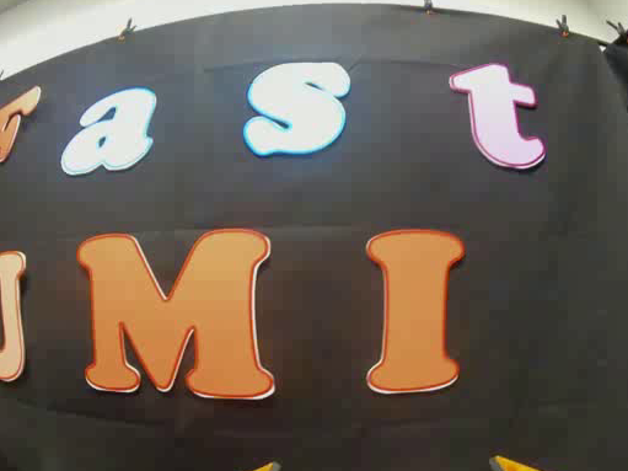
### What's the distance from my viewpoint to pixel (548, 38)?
Close to 72cm.

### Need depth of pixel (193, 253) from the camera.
Looks like 60cm.

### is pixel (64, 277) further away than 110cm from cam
no

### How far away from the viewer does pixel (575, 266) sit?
It's roughly 62cm from the lens.

